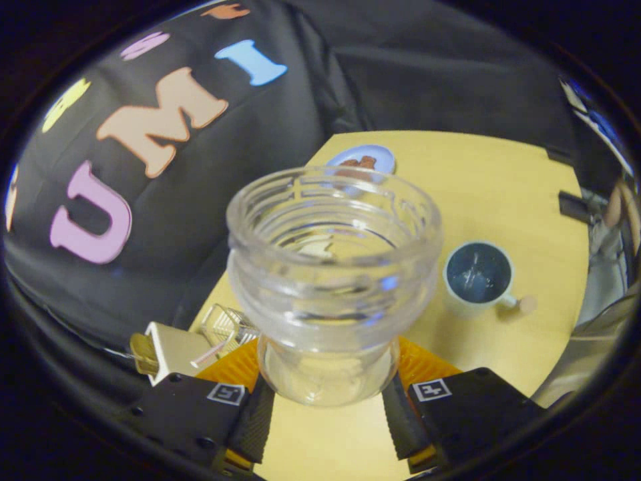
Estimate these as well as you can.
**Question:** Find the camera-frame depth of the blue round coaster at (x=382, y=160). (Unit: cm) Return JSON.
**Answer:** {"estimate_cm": 45.5}

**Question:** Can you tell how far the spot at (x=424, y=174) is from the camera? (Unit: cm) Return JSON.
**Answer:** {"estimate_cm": 38.8}

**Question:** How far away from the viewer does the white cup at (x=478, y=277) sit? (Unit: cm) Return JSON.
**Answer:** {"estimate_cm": 21.2}

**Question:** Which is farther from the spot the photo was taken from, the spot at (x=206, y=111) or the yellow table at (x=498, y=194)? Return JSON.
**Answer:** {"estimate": "spot at (x=206, y=111)"}

